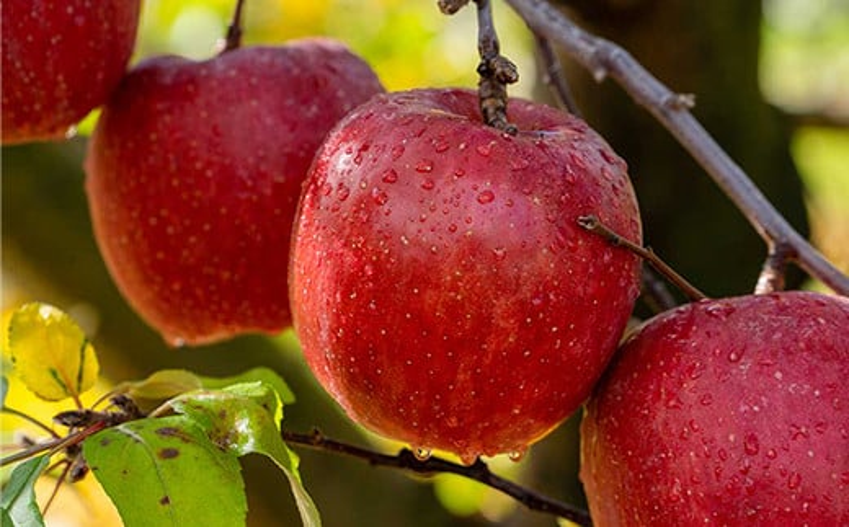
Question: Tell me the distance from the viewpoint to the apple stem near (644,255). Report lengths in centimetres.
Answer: About 51.4 cm.

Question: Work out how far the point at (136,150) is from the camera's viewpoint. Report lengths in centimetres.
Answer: About 59.2 cm.

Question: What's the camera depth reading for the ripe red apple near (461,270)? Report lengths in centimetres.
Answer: About 49.0 cm.

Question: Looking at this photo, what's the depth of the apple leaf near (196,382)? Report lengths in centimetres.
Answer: About 55.6 cm.

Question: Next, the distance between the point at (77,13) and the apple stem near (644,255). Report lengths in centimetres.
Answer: About 16.4 cm.

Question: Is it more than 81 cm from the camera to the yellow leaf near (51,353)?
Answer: No.

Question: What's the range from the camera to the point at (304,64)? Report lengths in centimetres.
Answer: About 59.4 cm.

